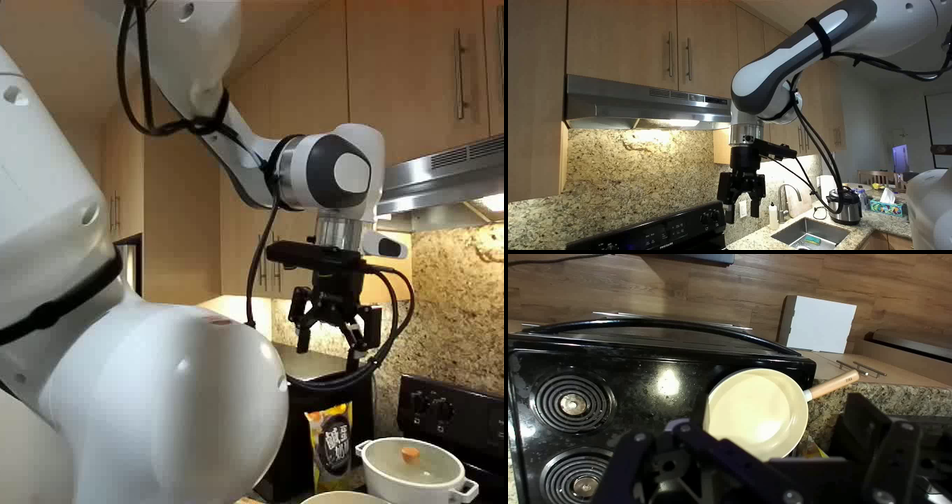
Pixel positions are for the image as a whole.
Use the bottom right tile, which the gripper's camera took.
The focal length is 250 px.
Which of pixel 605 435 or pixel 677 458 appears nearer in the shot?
pixel 677 458

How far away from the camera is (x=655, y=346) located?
0.63 meters

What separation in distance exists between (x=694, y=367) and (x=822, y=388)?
37.2cm

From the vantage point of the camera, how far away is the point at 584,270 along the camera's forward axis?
1406 millimetres

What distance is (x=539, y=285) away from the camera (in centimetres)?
137.9

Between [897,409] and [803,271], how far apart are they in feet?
3.70

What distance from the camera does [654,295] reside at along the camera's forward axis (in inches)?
60.97

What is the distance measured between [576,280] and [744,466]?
1686mm

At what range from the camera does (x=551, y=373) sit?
0.57m

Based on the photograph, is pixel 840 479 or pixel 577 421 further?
pixel 577 421

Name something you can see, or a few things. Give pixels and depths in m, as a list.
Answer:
- cream pan [754, 406]: 0.720 m
- black stove [647, 393]: 0.644 m

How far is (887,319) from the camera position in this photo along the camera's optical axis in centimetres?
202.2

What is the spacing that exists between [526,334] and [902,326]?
94.28 inches

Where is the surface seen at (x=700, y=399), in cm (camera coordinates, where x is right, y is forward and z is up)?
(-1.8, 14.7, -1.2)

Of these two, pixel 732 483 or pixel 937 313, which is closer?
pixel 732 483

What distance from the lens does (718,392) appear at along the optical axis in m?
0.67

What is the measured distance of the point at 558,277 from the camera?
4.548 feet

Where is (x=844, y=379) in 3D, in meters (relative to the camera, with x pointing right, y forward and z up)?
(0.332, 0.744, -0.001)
